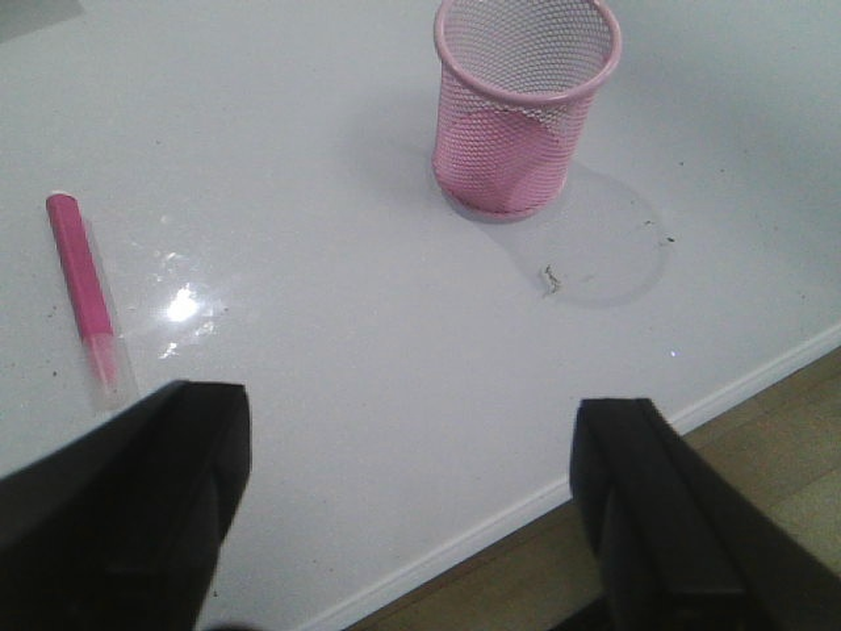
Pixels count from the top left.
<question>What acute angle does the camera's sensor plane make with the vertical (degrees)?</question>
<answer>65°</answer>
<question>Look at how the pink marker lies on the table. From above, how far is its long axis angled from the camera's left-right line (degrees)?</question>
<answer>65°</answer>
